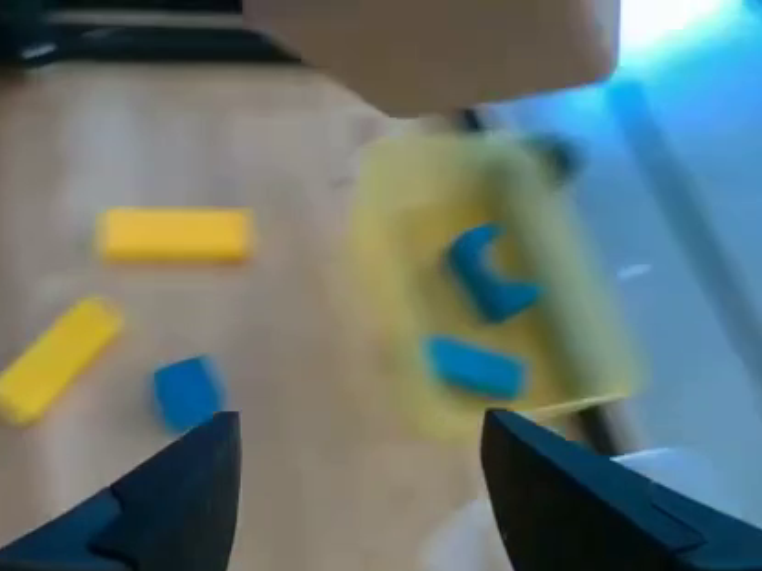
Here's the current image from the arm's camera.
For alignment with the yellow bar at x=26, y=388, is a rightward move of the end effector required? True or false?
False
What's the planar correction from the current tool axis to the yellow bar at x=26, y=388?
Left 163mm, down 83mm
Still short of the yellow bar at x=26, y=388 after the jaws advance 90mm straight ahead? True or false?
True
